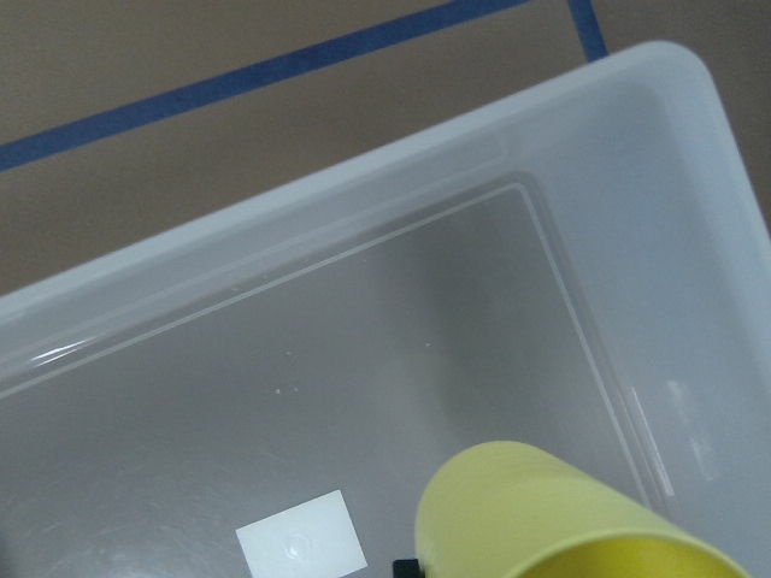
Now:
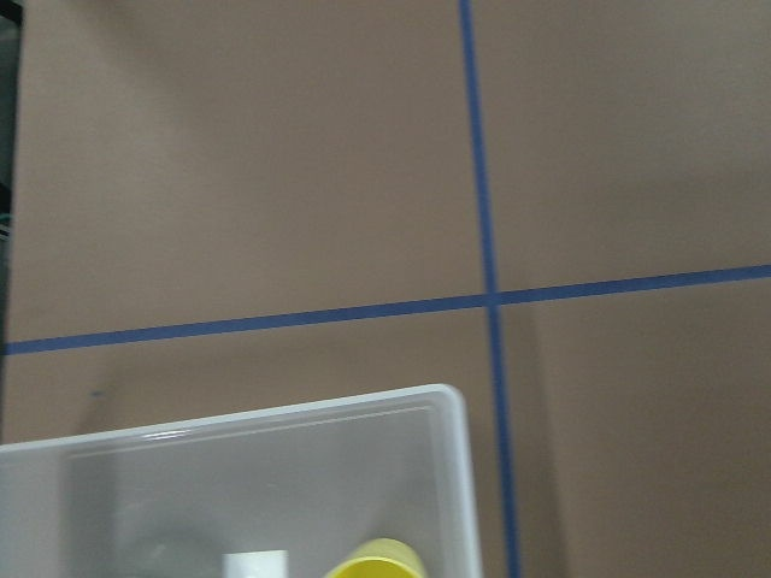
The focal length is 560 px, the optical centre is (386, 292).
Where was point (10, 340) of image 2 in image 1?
out of view
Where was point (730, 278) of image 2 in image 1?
out of view
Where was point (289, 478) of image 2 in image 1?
[297, 374]
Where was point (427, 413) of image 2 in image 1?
[507, 198]
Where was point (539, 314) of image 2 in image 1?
out of view
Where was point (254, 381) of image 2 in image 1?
[177, 219]
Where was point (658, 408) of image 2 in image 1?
out of view
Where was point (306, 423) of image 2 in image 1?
[300, 270]
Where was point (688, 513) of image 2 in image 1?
out of view
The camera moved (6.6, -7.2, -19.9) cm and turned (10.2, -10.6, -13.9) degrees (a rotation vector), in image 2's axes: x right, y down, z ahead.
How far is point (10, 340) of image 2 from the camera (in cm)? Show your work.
Match in image 1: out of view, so can't triangulate
Depth by eye ≈ 45.5 cm
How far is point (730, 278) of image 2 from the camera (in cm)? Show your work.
Match in image 1: out of view, so can't triangulate
Depth by eye ≈ 42.6 cm
